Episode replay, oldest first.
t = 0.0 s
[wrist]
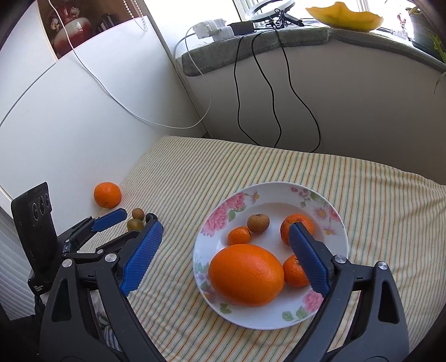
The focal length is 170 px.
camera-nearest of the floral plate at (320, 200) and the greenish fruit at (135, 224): The floral plate.
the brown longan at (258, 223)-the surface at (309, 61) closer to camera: The brown longan at (258, 223).
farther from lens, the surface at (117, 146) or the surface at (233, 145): The surface at (117, 146).
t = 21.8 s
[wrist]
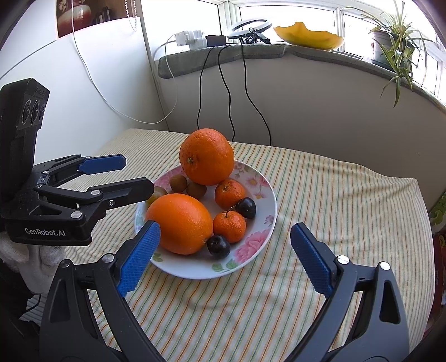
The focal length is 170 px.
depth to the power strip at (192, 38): 370 mm.
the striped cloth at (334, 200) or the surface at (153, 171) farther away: The surface at (153, 171).
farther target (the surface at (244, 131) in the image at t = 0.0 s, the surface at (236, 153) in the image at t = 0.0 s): The surface at (244, 131) in the image at t = 0.0 s.
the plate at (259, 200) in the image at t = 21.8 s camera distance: 206 mm.
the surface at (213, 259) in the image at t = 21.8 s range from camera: 166 mm.
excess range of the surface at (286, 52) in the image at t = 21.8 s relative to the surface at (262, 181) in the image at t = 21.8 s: 69 mm.
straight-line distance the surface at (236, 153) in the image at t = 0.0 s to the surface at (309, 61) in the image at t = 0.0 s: 244 mm.
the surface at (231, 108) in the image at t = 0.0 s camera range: 454 mm.
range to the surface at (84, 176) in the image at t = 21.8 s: 349 mm.
